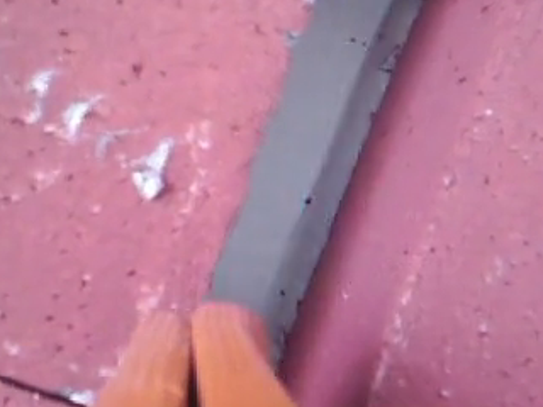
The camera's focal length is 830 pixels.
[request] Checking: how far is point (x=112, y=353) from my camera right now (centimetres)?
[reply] 15.0 centimetres
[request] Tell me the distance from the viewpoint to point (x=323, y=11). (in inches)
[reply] 8.3 inches
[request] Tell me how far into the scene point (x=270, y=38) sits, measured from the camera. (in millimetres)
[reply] 157 millimetres
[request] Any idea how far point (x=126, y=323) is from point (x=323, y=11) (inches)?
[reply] 4.0 inches
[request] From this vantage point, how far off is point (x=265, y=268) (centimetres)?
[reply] 20.9 centimetres
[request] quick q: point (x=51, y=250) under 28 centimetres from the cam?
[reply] yes
